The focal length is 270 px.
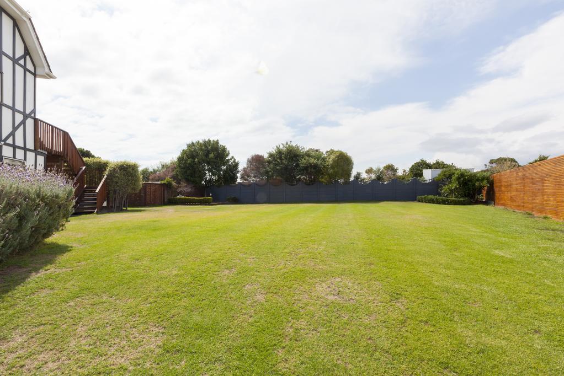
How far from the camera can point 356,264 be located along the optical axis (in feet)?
13.7

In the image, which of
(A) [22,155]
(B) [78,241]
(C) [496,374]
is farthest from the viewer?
(A) [22,155]

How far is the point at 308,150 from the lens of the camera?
29559 mm

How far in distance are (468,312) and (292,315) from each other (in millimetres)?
1893

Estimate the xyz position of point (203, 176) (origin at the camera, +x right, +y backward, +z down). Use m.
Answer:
(-8.31, -28.01, -1.20)

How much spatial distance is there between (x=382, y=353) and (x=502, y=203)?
17.9 metres

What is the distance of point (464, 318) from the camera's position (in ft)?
8.98

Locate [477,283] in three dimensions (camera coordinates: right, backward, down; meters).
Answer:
(2.59, -3.52, 1.27)

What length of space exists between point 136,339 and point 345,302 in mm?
2192

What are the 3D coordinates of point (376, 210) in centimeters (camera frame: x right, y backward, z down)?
(461, -1304, 112)

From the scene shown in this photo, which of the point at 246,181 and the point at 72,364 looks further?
the point at 246,181

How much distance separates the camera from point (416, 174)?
49.9 m

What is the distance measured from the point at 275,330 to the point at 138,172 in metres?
14.8

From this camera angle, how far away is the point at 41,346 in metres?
2.37

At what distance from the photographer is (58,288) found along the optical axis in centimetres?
341

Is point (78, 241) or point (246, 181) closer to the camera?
point (78, 241)

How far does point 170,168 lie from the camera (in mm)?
34053

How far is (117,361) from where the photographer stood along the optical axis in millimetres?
2206

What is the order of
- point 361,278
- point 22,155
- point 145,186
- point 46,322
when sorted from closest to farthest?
point 46,322
point 361,278
point 22,155
point 145,186

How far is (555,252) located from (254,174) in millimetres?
35751

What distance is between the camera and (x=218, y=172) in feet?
93.8

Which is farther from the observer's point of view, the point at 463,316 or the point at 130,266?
the point at 130,266

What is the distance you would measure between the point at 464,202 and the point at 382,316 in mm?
18862
